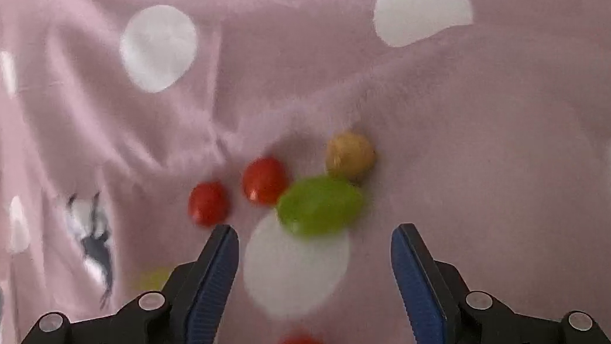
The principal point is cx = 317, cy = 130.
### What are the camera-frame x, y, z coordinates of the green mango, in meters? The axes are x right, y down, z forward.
(0.001, 0.034, 0.174)

